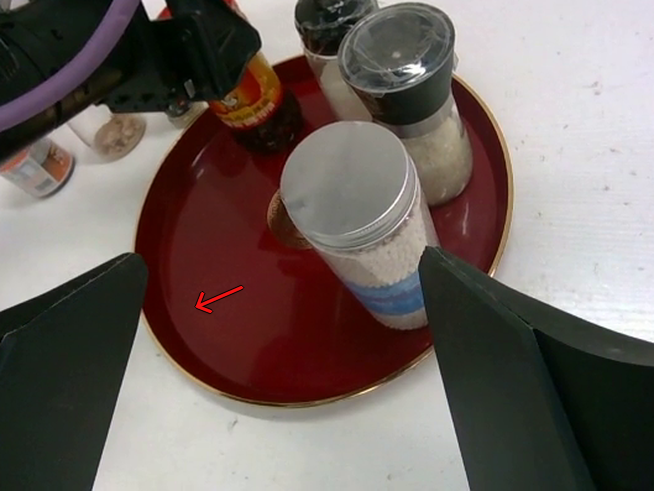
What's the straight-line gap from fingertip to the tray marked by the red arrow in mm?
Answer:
254
